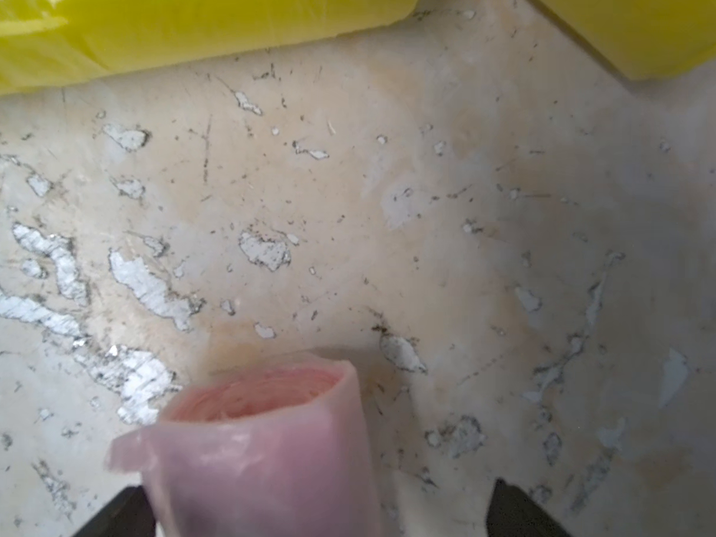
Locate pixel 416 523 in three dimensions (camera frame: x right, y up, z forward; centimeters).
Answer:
(2.0, -8.3, 13.8)

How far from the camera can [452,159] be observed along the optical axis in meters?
0.130

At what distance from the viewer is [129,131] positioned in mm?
107

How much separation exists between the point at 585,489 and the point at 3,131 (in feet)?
0.715

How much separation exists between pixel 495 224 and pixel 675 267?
6.9 centimetres

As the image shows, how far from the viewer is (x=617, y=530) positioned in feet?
0.514

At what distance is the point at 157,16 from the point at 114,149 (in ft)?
0.141

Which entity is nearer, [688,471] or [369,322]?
[369,322]

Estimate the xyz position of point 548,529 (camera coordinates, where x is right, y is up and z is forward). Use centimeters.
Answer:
(3.6, -4.7, 8.0)

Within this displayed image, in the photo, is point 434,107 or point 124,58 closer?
point 124,58

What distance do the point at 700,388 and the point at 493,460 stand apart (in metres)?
0.082

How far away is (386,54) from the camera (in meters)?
0.123

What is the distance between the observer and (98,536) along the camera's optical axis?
6.8 centimetres

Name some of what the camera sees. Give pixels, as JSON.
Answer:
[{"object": "pink trash-bag roll", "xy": [260, 428]}]

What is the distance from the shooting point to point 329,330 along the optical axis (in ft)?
0.412

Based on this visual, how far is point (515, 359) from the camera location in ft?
0.464

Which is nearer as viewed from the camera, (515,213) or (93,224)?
(93,224)

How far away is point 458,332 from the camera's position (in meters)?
0.136
